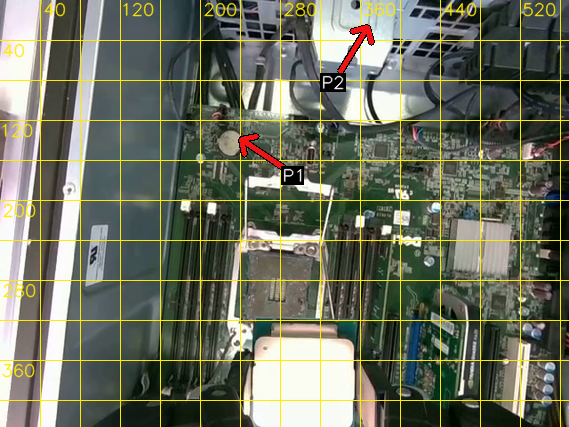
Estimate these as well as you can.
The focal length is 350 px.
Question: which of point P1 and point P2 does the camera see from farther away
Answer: Point P1

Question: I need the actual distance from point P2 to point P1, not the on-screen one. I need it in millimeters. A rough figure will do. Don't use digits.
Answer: One hundred twenty-five millimetres

